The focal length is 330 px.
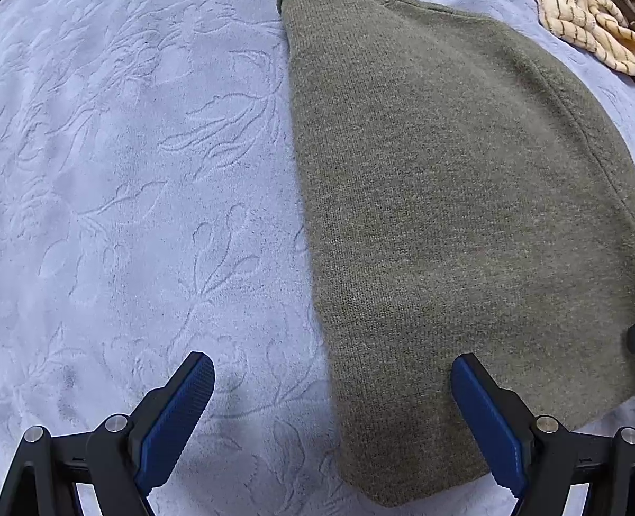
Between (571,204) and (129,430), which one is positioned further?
(571,204)

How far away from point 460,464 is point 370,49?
0.196 m

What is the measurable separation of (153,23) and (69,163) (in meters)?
0.118

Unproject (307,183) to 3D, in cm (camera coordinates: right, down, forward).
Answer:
(-0.4, -3.2, 14.0)

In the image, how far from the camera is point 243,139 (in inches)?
6.12

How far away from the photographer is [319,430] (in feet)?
0.428

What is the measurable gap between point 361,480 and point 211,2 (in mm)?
300

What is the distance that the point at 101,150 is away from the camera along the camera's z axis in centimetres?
15.2

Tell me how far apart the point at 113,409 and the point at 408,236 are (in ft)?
0.524

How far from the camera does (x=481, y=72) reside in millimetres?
144

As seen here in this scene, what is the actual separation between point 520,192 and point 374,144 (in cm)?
7.3

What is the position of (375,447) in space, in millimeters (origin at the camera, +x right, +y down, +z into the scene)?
(22, 75, 112)

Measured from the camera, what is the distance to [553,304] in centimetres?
12.3

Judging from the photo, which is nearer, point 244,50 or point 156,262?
point 156,262

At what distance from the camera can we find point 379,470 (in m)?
0.111

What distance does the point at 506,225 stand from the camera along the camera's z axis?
5.02 inches

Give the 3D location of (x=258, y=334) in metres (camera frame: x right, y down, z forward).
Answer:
(-0.026, 0.033, 0.137)

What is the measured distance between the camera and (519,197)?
0.129m

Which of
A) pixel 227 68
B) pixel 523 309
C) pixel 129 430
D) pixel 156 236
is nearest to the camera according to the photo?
pixel 129 430

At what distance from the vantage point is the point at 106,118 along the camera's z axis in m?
0.156

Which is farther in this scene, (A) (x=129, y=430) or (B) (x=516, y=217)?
(B) (x=516, y=217)

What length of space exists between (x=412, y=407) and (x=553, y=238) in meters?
0.104

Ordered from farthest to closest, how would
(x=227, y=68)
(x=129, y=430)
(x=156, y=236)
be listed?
(x=227, y=68), (x=156, y=236), (x=129, y=430)
